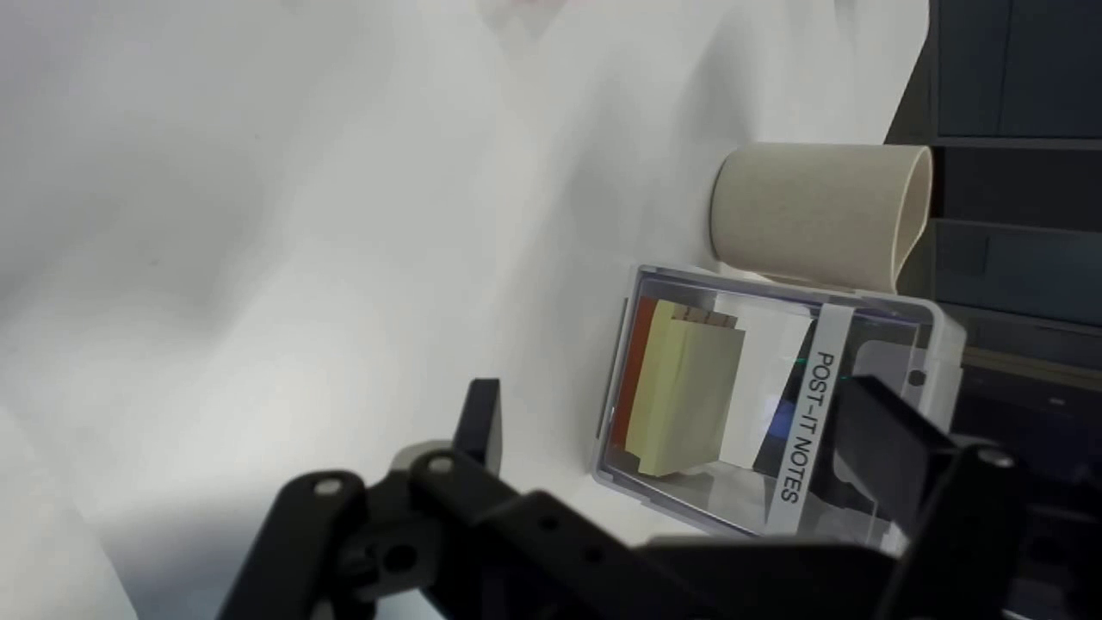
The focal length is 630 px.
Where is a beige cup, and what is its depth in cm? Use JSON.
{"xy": [820, 205], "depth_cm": 33.1}
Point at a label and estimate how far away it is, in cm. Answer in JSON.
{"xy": [836, 315], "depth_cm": 25.4}
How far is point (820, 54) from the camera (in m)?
0.470
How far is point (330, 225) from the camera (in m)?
0.183
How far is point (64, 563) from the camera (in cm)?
14.4
